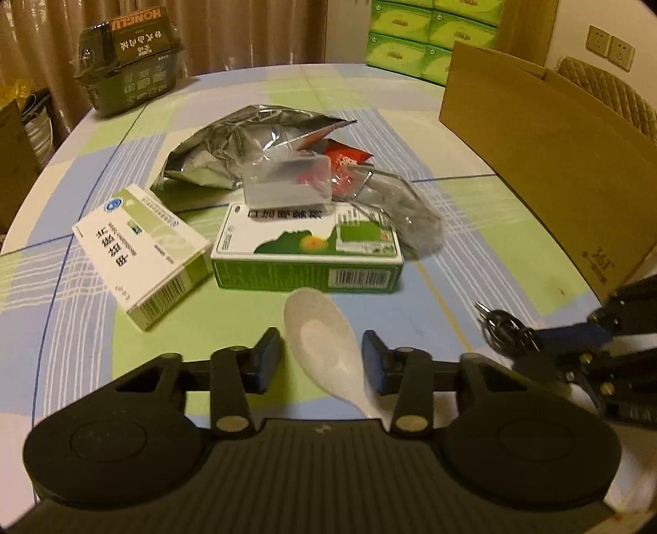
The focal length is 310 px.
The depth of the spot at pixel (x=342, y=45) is 101.1 cm.
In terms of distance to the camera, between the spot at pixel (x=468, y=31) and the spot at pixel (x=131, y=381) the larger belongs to the spot at pixel (x=468, y=31).
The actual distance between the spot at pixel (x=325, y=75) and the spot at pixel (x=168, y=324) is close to 51.9 cm.
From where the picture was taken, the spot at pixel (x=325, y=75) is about 50.0 cm away.
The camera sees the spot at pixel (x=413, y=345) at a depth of 17.1 cm.
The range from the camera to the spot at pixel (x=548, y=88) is 19.3 cm.
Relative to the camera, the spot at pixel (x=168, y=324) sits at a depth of 17.1 cm.
